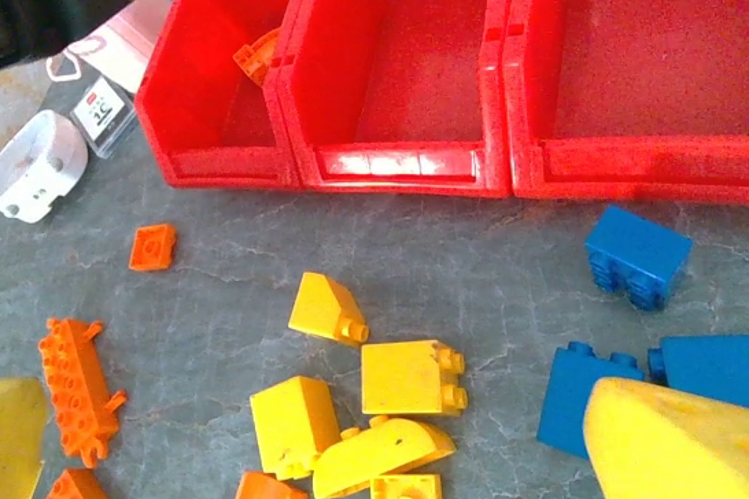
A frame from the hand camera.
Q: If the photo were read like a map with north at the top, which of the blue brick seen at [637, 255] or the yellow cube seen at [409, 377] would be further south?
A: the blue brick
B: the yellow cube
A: B
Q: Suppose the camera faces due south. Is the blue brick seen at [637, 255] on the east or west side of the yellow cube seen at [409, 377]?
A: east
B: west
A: B
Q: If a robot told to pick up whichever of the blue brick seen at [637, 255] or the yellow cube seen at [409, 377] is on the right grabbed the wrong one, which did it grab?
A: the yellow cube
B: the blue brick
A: A
